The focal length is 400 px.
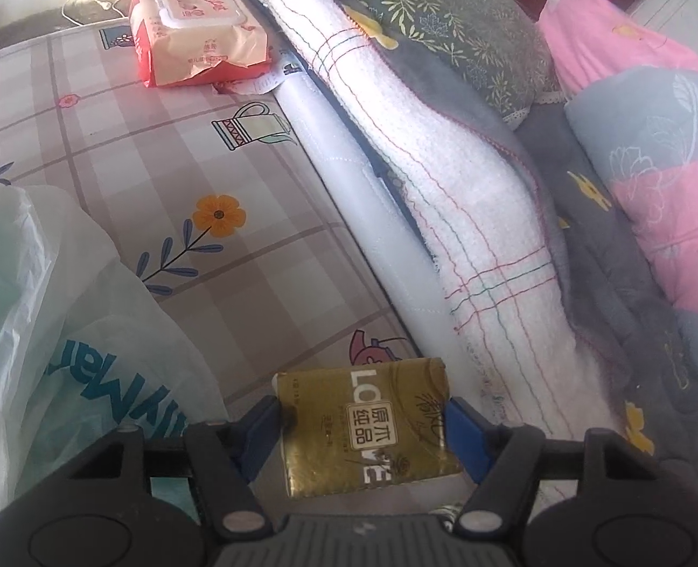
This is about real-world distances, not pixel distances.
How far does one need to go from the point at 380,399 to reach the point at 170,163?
0.234 meters

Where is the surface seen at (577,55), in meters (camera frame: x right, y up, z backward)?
(0.365, 0.382, -0.505)

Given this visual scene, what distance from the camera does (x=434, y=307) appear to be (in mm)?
274

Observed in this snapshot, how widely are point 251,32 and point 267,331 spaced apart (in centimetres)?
26.5

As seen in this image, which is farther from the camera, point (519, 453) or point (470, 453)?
point (470, 453)

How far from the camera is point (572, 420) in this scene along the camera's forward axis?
0.754ft

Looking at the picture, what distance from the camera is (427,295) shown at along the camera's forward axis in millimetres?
278

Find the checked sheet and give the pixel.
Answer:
(89, 158)

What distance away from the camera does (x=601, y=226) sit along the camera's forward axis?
39.8 centimetres

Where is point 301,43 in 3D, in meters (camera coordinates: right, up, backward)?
(-0.043, 0.213, -0.310)

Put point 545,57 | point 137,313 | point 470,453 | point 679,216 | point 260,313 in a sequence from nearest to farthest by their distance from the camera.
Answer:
1. point 470,453
2. point 137,313
3. point 260,313
4. point 679,216
5. point 545,57

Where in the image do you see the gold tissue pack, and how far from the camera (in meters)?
(368, 428), 0.143 meters

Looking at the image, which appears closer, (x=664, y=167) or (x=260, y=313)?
(x=260, y=313)

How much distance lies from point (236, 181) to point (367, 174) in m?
0.099

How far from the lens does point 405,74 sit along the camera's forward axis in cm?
29.2

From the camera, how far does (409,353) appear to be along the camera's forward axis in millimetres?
270

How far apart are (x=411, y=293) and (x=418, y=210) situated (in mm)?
61

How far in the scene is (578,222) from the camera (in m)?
0.365

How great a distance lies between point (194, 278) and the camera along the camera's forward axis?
0.780 ft
